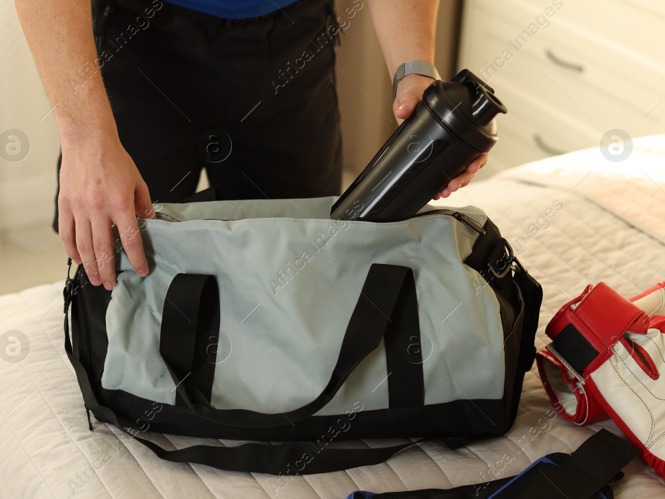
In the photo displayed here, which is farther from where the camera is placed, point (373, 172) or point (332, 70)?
point (332, 70)

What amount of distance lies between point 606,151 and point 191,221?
105 cm

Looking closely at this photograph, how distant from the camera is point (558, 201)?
1.36 meters

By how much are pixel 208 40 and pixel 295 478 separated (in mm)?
660

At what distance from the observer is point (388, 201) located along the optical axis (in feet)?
2.88

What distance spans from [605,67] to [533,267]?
3.83 feet

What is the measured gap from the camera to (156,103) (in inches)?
41.5

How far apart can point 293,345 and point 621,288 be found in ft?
2.14

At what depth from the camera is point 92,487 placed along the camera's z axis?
764mm

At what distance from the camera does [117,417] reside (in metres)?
0.82

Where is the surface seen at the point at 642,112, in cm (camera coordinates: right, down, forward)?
(93, -41, 203)

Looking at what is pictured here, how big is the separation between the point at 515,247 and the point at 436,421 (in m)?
0.50

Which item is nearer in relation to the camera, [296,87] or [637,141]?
[296,87]

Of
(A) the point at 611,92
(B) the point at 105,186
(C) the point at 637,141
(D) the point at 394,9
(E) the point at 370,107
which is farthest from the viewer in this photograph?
(E) the point at 370,107

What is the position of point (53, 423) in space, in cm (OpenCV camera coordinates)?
(-36, 23, 86)

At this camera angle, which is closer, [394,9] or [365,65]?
[394,9]

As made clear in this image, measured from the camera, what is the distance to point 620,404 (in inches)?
34.0

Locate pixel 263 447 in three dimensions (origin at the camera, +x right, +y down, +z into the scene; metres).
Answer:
(-0.08, 0.24, 0.80)

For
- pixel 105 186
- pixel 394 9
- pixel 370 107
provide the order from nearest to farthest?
pixel 105 186
pixel 394 9
pixel 370 107

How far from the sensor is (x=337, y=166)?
1.29 m

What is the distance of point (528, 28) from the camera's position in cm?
226

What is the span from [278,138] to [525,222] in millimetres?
508

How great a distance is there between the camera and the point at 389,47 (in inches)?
41.9
